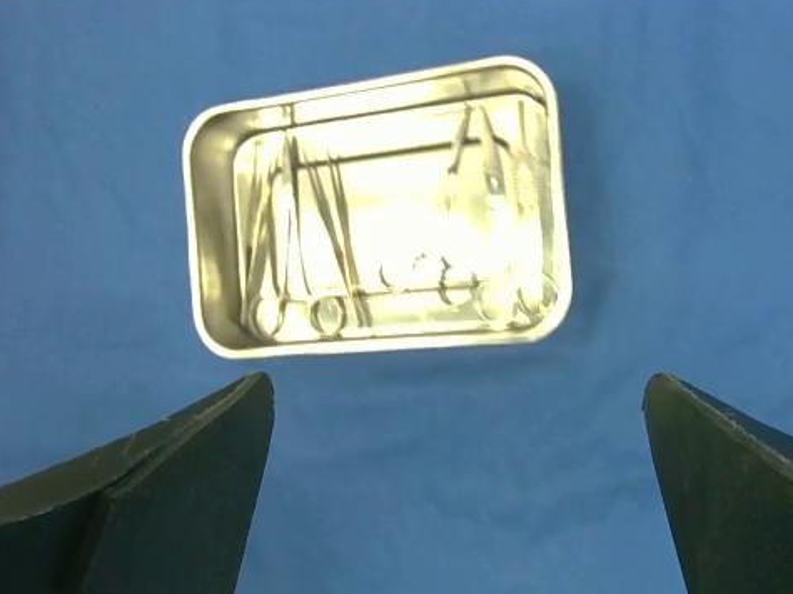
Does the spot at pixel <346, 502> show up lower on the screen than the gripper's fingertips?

Yes

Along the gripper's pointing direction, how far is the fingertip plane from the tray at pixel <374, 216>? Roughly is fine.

25 cm

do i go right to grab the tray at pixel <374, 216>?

No

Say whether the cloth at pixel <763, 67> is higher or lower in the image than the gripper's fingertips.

Higher

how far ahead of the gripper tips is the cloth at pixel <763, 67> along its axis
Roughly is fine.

27 cm

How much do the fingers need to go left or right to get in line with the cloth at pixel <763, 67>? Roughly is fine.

17 cm right

